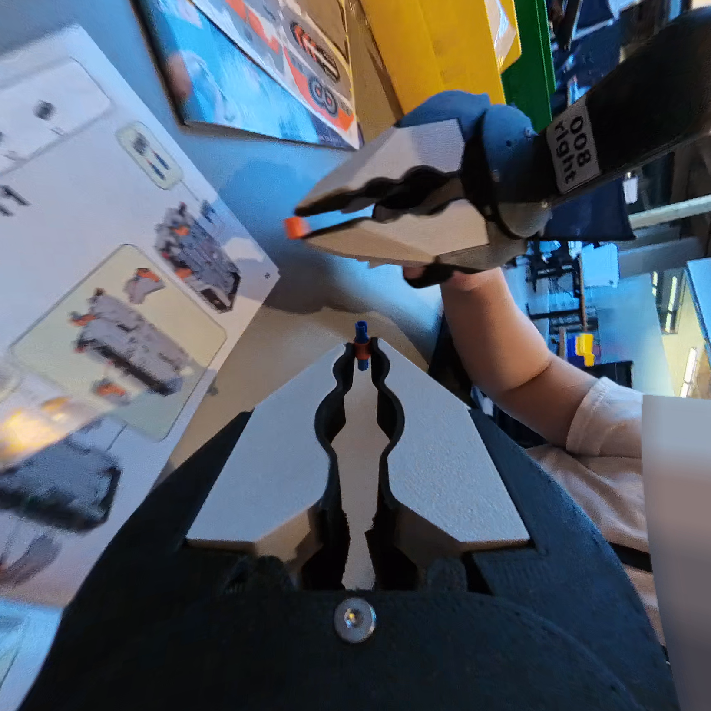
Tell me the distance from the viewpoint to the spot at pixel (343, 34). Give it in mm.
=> 313mm.
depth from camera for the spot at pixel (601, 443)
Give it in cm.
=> It's about 37.7cm away.
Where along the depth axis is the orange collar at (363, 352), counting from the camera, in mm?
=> It's roughly 140mm from the lens.
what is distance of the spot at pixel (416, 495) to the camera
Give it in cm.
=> Around 7.0cm.
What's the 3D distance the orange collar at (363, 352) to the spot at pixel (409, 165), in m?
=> Estimated: 0.096m.
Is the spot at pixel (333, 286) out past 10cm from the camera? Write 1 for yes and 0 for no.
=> 1
